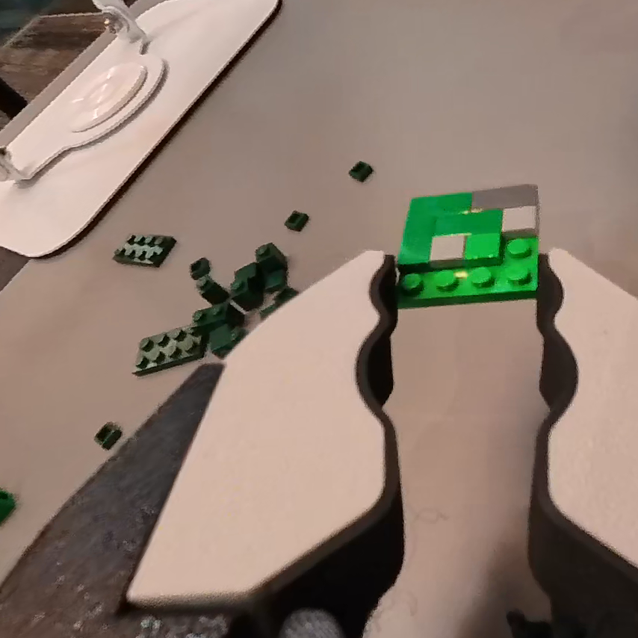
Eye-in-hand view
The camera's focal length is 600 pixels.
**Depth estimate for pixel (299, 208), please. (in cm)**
27.1 cm.

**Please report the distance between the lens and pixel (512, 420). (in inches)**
6.4 in.

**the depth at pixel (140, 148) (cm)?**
37.5 cm.

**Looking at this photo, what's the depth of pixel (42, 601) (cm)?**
7.1 cm.

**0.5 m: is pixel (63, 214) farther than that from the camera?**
No.

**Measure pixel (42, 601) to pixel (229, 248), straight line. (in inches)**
8.6 in.

